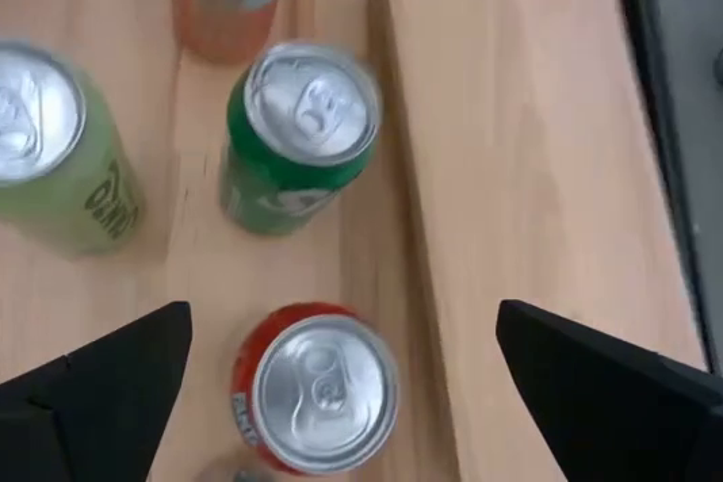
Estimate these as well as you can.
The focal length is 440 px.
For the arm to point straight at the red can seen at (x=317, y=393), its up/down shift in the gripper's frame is 0.048 meters down.
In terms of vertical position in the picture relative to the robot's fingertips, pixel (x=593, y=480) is further down.
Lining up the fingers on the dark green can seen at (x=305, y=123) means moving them 0.013 meters to the left and 0.039 meters up.
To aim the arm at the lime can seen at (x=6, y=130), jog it 0.113 meters to the left and 0.039 meters up.
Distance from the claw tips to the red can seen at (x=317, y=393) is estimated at 0.056 meters.
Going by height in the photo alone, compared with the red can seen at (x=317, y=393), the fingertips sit higher.
